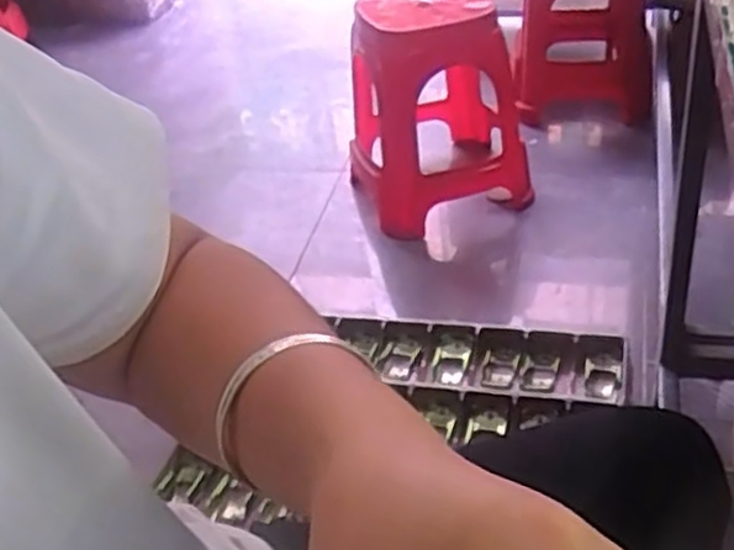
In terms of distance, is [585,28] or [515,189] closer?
[515,189]

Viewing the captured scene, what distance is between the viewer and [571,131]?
2.104 meters

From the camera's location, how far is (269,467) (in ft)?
0.869

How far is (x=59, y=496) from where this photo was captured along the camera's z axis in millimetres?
269

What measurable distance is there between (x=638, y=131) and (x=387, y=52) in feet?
2.342

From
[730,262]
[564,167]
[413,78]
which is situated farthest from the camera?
[564,167]

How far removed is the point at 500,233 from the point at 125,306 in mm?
1596

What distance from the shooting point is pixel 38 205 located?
278 mm

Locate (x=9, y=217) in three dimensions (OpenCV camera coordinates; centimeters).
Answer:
(-10.7, -1.7, 26.6)

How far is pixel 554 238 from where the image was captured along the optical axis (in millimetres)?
1840

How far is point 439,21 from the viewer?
5.447ft

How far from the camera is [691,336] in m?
1.185

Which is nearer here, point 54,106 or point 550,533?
point 550,533

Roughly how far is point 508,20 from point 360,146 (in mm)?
689

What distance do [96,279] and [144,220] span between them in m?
0.037

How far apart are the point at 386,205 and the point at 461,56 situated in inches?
14.67

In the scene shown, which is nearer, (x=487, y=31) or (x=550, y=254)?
(x=487, y=31)

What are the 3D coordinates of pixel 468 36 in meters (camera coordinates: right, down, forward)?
(0.202, -0.472, 1.642)

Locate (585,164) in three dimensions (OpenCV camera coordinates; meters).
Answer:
(0.531, -0.269, 1.979)

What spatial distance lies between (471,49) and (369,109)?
0.315 m

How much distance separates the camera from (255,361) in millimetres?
283

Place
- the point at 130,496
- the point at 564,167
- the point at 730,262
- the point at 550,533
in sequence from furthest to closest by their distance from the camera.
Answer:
the point at 564,167, the point at 730,262, the point at 130,496, the point at 550,533

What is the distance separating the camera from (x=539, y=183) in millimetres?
1938
